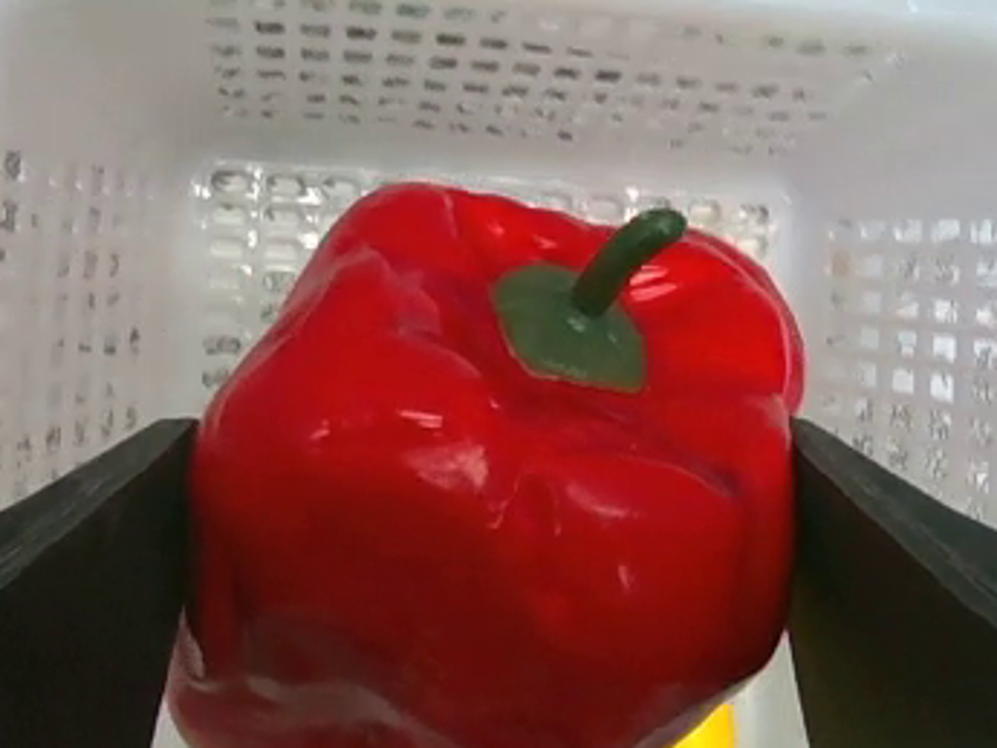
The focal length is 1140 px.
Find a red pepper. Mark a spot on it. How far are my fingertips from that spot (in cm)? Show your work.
Where the fingertips would meet: at (481, 447), depth ≈ 14.9 cm
Red pepper: at (495, 489), depth ≈ 11.1 cm
Forward = object depth - fingertip depth = 11.1 - 14.9 = -3.8 cm
Right of the fingertips ≈ 0.2 cm
Down from the fingertips ≈ -0.1 cm
Distance = √(forward² + right² + down²) = √((-3.8)² + 0.2² + (-0.1)²) = 3.8 cm
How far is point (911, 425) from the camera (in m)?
0.31
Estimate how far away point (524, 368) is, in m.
0.12
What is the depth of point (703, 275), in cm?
13.6
